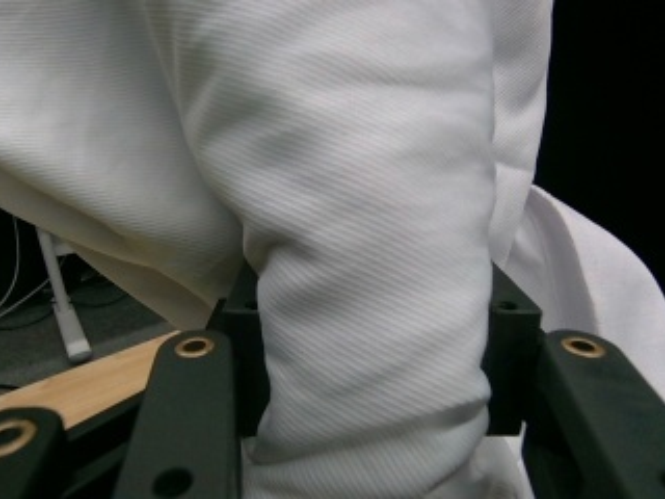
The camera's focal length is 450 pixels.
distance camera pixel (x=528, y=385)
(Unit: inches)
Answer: Roughly 3.1 inches.
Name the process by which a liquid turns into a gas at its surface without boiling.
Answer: Evaporation
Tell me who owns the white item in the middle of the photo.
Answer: I can't tell who owns it from the photo.
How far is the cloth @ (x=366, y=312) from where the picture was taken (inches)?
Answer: Roughly 2.7 inches.
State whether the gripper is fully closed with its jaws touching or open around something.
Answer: Open around something
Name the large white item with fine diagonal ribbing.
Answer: A piece of fabric
